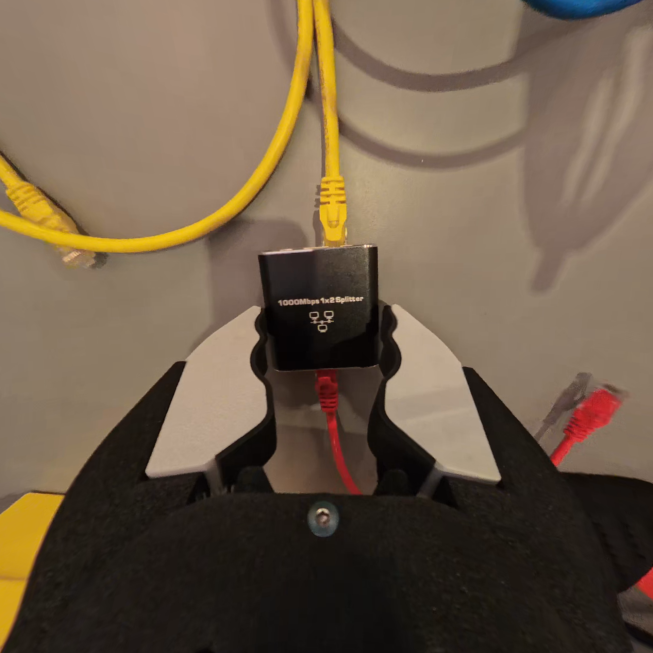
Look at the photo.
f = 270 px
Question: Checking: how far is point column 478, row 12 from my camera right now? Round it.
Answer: 0.11 meters

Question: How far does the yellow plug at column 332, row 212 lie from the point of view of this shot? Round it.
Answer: 0.12 meters

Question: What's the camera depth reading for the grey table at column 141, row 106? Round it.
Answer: 0.11 meters

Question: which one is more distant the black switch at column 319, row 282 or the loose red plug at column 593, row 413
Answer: the loose red plug

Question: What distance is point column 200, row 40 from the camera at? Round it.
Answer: 0.11 meters

